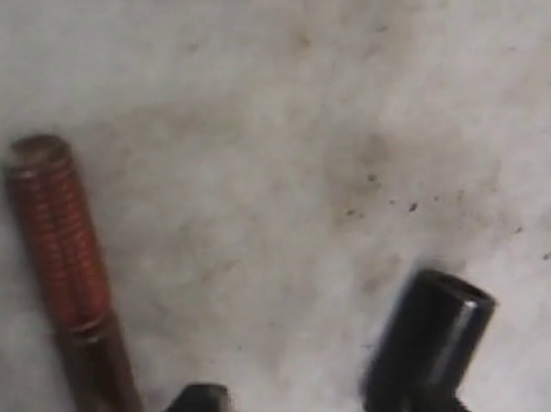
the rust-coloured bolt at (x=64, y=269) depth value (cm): 11
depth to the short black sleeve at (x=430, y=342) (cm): 16
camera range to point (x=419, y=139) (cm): 15
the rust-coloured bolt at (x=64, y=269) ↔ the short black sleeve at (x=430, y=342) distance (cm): 8
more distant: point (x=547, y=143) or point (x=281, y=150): point (x=547, y=143)
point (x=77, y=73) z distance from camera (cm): 11
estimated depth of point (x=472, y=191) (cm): 17
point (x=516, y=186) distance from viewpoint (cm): 18
